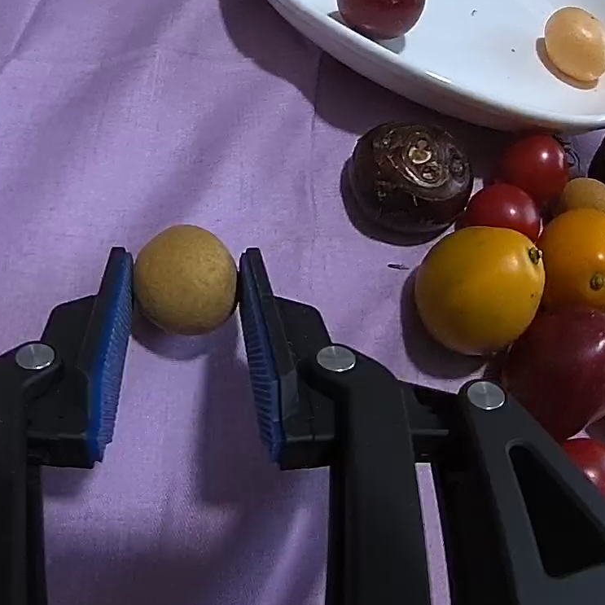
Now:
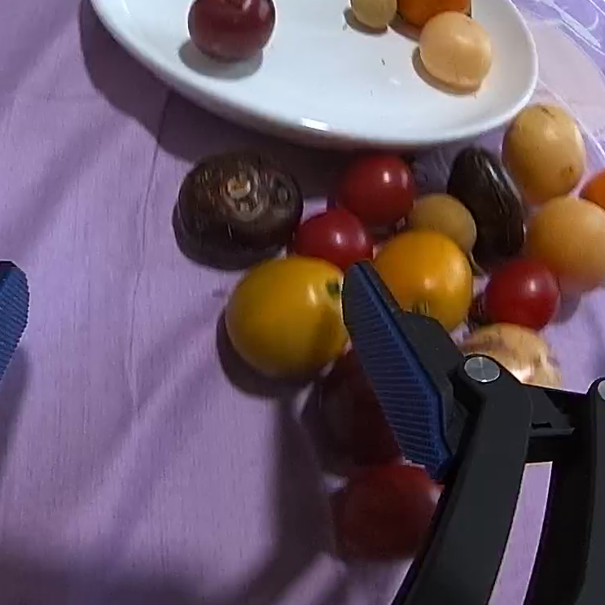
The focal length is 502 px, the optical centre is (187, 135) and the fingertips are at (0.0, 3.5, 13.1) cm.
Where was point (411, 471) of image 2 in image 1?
[592, 444]
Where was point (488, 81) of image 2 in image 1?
out of view
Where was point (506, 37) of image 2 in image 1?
out of view
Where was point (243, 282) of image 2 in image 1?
[433, 251]
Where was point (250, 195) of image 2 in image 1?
[431, 164]
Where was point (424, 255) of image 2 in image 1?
[597, 231]
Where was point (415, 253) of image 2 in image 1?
[590, 229]
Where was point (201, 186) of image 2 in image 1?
[381, 153]
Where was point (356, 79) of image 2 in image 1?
[496, 63]
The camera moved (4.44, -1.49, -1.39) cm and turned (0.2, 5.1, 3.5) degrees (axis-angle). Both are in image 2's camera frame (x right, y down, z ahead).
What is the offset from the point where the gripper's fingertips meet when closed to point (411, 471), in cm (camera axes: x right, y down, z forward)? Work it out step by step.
In image 1: (592, 444)
Lens distortion: too large to triangulate
Estimated depth ≈ 10.3 cm
Right of the camera ≈ 6.1 cm
Down from the camera ≈ 9.0 cm
From the fingertips = (right, down, depth) - fingertips = (6.1, 9.0, 10.3) - (0.0, 3.5, 13.1) = (6.1, 5.5, -2.8) cm
Between the fingers? no
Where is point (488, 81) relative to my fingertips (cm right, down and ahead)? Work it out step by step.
In image 1: out of view, so can't triangulate
Estimated depth ≈ 23.5 cm
Right of the camera ≈ 16.2 cm
Down from the camera ≈ -2.9 cm
From the fingertips = (right, down, depth) - fingertips = (16.2, -2.9, 23.5) - (0.0, 3.5, 13.1) = (16.2, -6.4, 10.4) cm
Between the fingers? no
